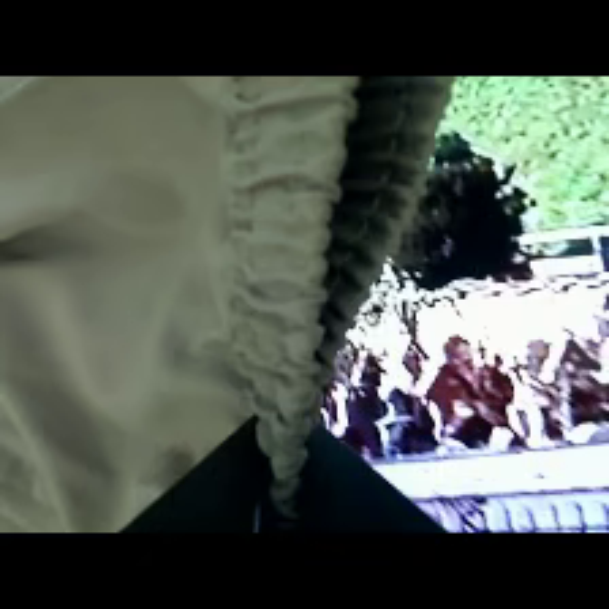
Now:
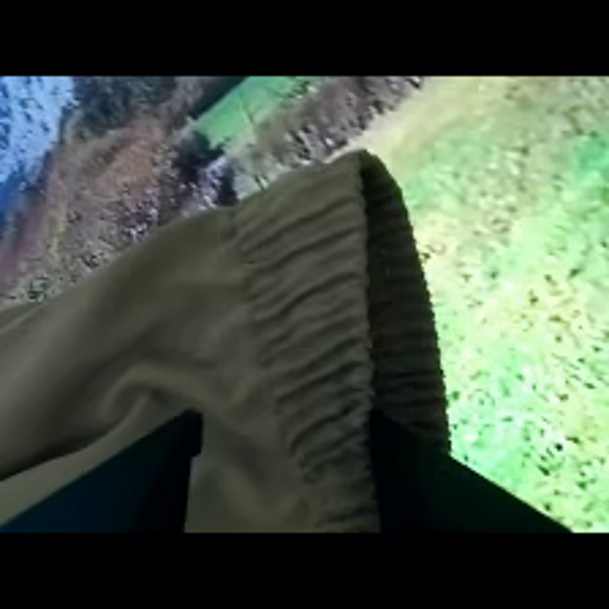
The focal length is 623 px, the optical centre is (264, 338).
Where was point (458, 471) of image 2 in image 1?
on the gripper
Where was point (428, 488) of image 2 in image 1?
on the gripper
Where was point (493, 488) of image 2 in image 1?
on the gripper
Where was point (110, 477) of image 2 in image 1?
on the gripper
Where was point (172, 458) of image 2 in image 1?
on the gripper
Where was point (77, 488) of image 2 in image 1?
on the gripper
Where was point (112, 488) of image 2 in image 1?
on the gripper
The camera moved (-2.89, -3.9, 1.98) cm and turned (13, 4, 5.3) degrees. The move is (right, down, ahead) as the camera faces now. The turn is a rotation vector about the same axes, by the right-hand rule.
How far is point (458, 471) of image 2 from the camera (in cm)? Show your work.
Same point in image 1: it moves with the camera, so can't triangulate
Depth by eye ≈ 14.9 cm
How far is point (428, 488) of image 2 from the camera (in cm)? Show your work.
Same point in image 1: it moves with the camera, so can't triangulate
Depth by eye ≈ 14.3 cm
